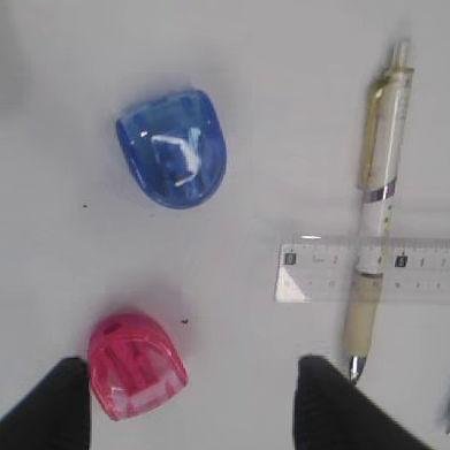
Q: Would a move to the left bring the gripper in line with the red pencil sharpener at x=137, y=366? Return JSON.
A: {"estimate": true}
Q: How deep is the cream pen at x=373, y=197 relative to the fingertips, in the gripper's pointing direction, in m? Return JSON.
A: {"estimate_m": 0.125}
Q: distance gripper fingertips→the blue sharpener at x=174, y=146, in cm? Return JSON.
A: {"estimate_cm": 10.6}
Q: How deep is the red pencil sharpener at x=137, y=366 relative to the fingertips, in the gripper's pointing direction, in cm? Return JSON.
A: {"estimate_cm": 9.3}
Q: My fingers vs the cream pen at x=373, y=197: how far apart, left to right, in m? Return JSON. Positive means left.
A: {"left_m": -0.075}
